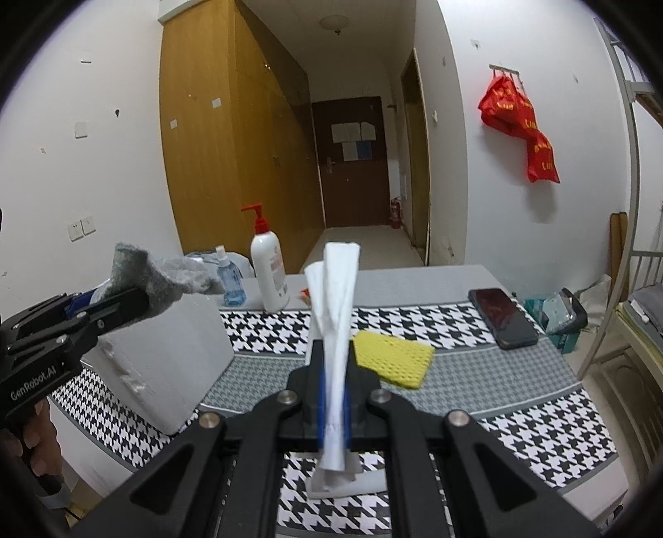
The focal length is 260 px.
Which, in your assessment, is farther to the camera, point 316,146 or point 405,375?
point 316,146

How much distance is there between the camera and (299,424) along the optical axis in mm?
68

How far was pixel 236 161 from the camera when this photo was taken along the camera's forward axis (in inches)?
51.03

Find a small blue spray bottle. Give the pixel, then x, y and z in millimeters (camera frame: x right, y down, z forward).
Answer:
[231, 281], at (-205, -1, 491)

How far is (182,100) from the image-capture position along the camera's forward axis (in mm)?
1115

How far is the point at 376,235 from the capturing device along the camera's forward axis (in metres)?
3.378

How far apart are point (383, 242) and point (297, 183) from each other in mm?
1277

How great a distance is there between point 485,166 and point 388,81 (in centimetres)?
295.6

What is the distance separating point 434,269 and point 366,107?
357.1 centimetres

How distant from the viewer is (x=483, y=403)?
0.229 metres

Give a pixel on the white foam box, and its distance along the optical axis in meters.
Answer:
(166, 355), 0.229 meters

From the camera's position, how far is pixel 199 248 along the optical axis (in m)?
1.585

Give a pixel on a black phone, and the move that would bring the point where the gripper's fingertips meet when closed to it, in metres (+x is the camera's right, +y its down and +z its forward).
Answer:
(500,317), offset (0.271, 0.021, 0.214)

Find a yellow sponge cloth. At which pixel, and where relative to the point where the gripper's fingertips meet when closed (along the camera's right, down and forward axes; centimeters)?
[391,358], offset (7.4, 6.0, 17.6)

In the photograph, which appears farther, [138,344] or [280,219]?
[280,219]

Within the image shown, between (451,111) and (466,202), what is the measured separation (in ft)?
1.822

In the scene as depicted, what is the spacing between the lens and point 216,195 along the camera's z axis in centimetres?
139.9

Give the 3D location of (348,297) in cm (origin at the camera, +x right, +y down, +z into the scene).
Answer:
(0.7, 0.7, 11.7)

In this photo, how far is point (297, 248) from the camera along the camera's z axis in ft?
8.337

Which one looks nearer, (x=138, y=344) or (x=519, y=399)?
(x=138, y=344)

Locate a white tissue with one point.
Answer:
[335, 314]

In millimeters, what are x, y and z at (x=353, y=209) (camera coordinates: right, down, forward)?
(333, -1120, 3800)

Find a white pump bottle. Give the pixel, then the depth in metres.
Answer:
(269, 272), 0.433 metres
